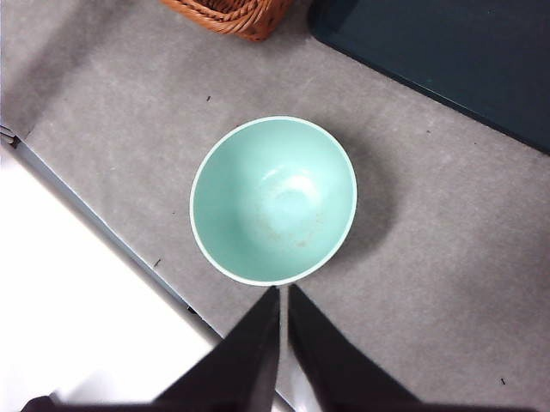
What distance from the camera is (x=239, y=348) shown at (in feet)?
0.28

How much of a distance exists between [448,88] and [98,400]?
37.9cm

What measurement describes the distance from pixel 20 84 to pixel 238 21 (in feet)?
0.99

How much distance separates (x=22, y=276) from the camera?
377 millimetres

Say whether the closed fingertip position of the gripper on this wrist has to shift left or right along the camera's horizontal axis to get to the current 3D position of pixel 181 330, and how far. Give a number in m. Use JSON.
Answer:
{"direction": "left", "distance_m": 0.083}

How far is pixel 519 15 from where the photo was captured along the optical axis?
0.978 ft

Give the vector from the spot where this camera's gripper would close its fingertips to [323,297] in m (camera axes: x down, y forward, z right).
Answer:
(0.041, 0.172, 0.031)

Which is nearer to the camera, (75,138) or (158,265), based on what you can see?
(158,265)

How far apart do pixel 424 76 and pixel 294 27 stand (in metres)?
0.13

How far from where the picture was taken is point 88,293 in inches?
13.85

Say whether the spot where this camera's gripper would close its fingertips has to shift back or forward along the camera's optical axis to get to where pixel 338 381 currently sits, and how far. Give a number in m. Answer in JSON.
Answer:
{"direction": "back", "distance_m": 0.052}

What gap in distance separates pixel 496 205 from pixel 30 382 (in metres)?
0.41

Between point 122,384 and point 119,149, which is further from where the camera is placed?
point 119,149

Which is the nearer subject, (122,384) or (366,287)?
(366,287)

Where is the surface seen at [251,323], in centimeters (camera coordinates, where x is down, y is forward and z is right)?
(2.9, 9.5, -0.7)

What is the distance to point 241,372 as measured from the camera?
2.94 inches

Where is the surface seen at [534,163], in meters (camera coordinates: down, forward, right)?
(-0.029, 0.275, 0.179)

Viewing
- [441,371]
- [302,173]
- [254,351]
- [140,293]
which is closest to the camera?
[254,351]

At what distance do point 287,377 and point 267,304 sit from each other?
0.21m

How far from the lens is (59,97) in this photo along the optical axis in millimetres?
421

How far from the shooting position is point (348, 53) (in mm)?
333

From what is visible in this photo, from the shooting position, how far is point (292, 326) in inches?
4.02

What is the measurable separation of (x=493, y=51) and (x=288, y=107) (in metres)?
0.17

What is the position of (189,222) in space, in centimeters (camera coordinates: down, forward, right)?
(1.6, 34.3, -8.2)

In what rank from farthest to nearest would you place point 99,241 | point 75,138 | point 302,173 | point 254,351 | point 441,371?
point 75,138, point 99,241, point 302,173, point 441,371, point 254,351

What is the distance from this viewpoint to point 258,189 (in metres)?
0.32

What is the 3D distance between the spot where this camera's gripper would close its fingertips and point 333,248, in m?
0.14
